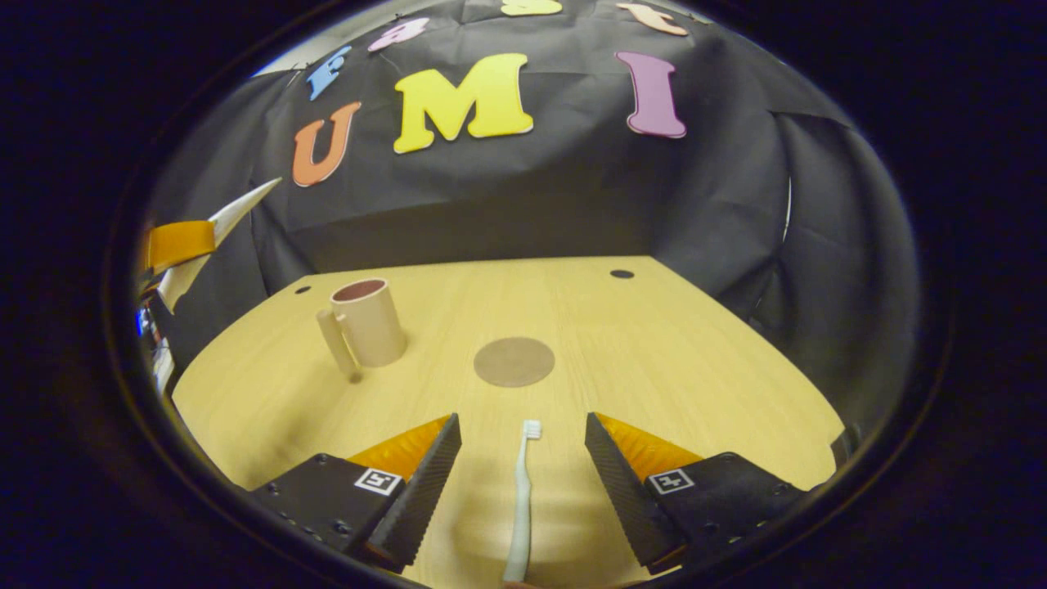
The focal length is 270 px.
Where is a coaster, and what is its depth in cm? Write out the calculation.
Location: (514, 361)
Edges: (474, 361), (554, 361)
Size in the image = 554 - 474 = 80 px
True size ≈ 8.9 cm
Depth = focal length · true size / size in the image = 270 · 8.9 / 80 = 30.0 cm
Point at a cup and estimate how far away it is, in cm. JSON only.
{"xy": [361, 328], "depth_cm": 24.6}
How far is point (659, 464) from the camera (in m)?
0.079
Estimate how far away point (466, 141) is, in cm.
49.6
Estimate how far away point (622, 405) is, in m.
0.222
